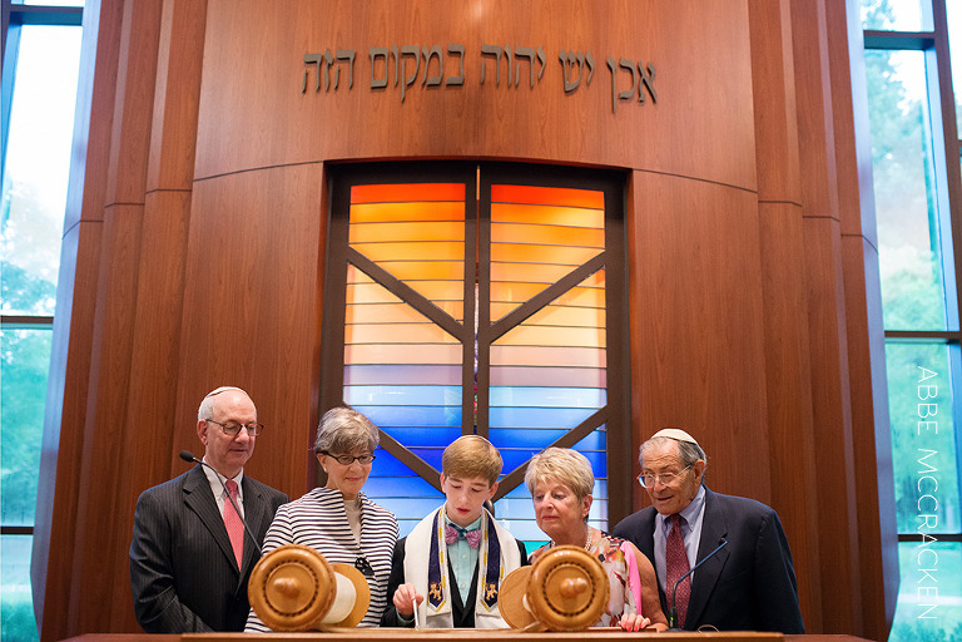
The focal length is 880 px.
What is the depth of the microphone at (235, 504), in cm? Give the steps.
Edge pixels: (181, 450), (262, 549)
Physical span across the view ≈ 39.2 cm
Span in pixels = √((262 - 181)² + (549 - 450)²) = 128 px
Depth = focal length · physical span / span in pixels = 880 · 39.2 / 128 = 269.5 cm
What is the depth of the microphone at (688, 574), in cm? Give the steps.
Edge pixels: (723, 538), (672, 631)
Physical span across the view ≈ 30.3 cm
Span in pixels = √((723 - 672)² + (631 - 538)²) = 106 px
Depth = focal length · physical span / span in pixels = 880 · 30.3 / 106 = 251.5 cm
